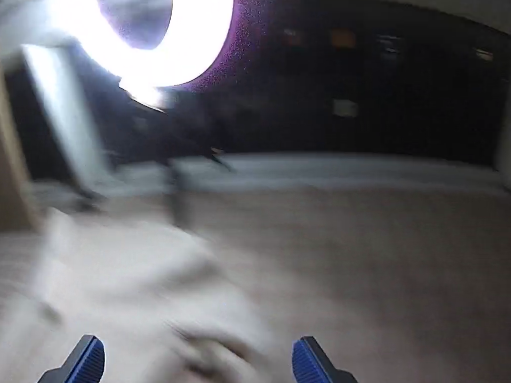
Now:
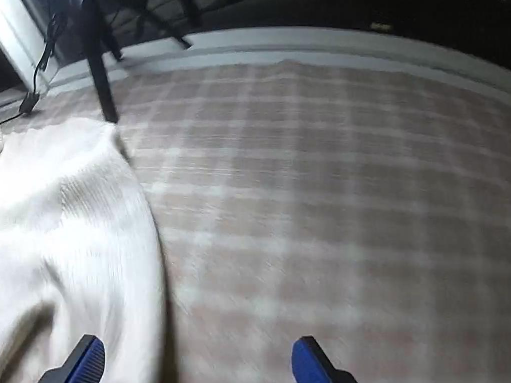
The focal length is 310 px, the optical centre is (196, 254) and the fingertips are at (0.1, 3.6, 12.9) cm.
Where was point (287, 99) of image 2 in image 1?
[314, 217]
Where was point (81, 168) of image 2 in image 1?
[184, 265]
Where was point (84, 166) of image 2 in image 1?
[186, 264]
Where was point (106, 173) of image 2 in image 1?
[203, 270]
